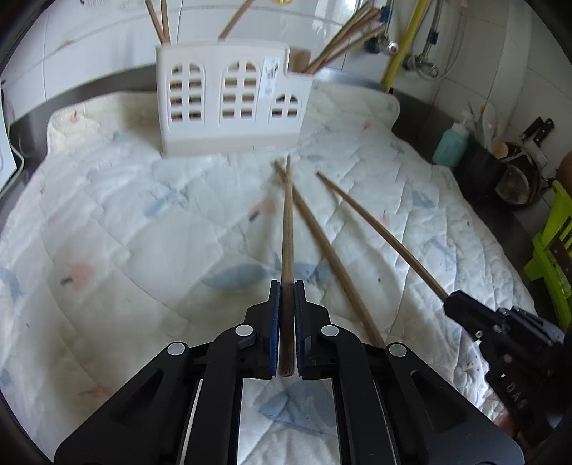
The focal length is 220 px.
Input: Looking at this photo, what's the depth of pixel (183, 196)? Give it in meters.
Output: 0.192 m
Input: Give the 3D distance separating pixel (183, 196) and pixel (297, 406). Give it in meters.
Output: 0.195 m
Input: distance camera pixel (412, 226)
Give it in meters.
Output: 0.222 m
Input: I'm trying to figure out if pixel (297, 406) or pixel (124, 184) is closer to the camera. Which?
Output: Pixel (297, 406)
